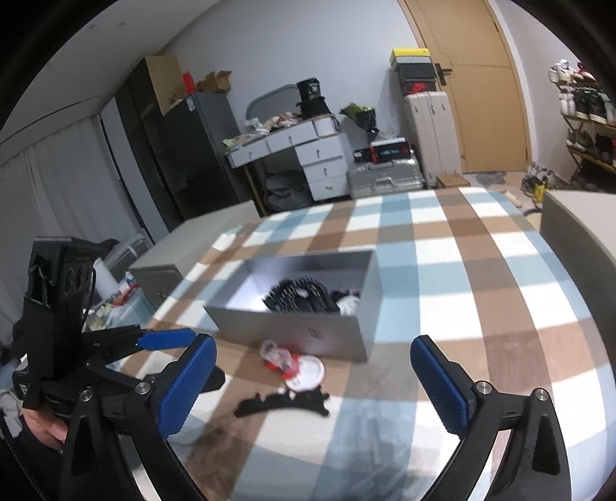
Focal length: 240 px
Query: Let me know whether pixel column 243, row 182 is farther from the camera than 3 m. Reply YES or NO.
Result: NO
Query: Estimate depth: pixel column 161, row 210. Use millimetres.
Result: Approximately 2438 mm
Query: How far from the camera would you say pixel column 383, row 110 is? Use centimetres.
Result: Approximately 162.8 cm
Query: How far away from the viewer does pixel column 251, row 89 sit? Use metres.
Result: Approximately 1.765 m
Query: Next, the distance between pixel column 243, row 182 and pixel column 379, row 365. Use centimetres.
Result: Approximately 217.9 cm
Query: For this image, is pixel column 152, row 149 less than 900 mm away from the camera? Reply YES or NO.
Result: NO
